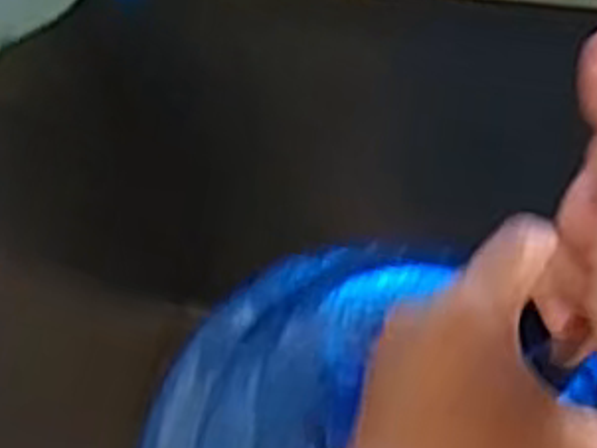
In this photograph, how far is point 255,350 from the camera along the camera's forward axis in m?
0.511

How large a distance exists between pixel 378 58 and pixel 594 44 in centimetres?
52.2

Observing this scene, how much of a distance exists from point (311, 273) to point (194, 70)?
1.034 ft

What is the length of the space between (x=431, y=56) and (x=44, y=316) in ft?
1.035

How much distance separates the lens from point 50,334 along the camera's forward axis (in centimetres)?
81.2

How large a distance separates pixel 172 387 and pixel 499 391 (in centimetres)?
17.0

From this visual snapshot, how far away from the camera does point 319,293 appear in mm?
531

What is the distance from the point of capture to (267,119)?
85.4cm

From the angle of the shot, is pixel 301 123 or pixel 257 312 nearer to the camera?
pixel 257 312

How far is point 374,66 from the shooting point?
85.6 centimetres

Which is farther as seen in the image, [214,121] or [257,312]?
[214,121]

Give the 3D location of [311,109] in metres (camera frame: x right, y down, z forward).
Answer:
(0.009, -0.081, 0.859)

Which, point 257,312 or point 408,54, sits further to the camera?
point 408,54

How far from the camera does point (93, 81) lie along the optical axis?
0.788 metres

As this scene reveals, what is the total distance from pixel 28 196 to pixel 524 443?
0.469 m

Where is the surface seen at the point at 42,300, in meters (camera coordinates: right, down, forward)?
(-0.162, 0.048, 0.804)

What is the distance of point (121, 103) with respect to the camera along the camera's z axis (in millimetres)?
802

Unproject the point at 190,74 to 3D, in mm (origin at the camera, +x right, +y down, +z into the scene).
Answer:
(-71, -100, 821)

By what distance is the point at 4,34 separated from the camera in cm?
71.0

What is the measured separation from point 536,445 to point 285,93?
0.498m

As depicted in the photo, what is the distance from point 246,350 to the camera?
0.512 metres
